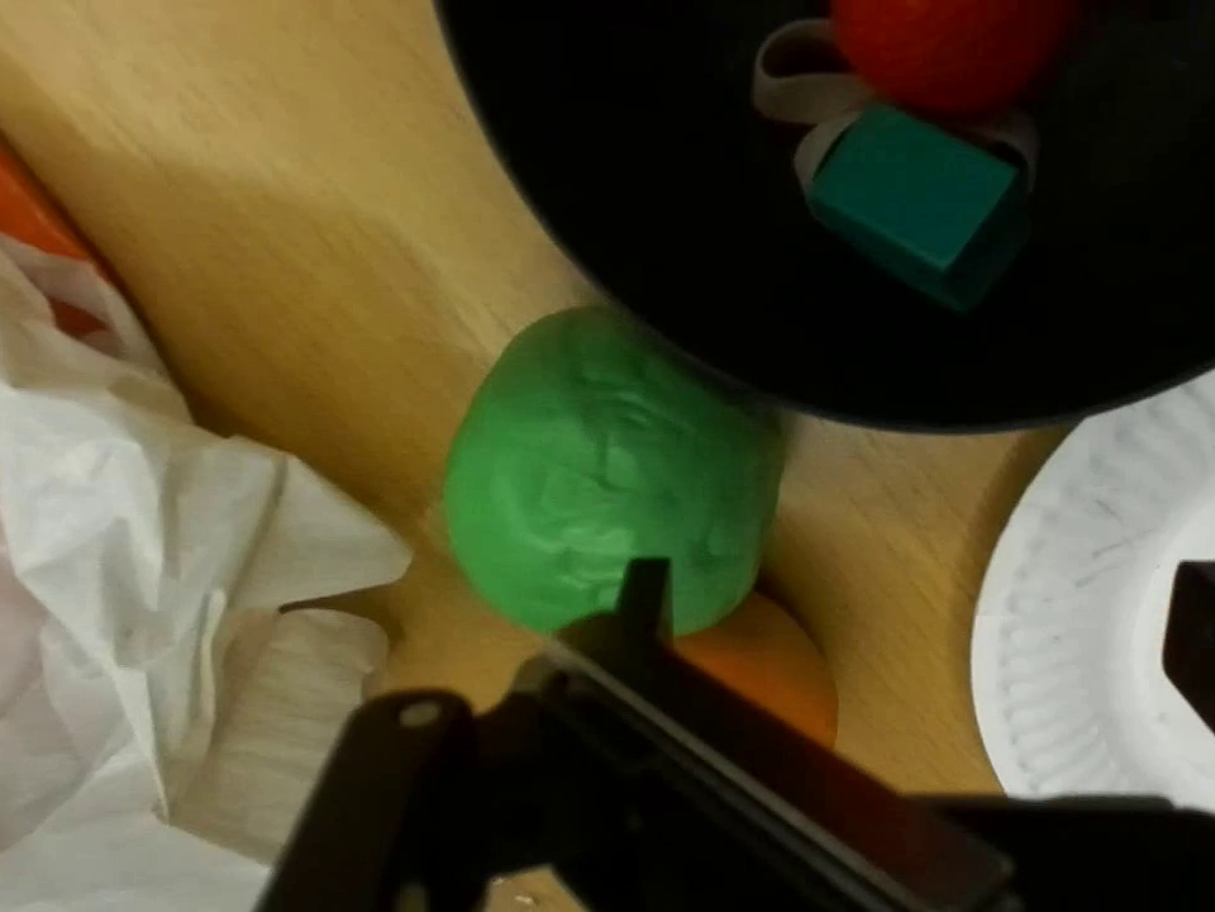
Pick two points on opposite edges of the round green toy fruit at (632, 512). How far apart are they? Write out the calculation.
True span ≈ 7.3 cm
Edge pixels: (473, 401), (747, 592)
Span in the image = √((747 − 473)² + (592 − 401)²) = 334 px
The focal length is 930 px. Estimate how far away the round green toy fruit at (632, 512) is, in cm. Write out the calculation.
Distance from the camera = focal length × true span ÷ span in the image = 930 × 7.3 ÷ 334 = 20.3 cm
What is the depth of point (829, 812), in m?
0.08
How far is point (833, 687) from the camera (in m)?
0.28
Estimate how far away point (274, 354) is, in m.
0.27
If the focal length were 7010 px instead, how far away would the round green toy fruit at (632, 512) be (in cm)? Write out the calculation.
Distance from the camera = focal length × true span ÷ span in the image = 7010 × 7.3 ÷ 334 = 153.2 cm
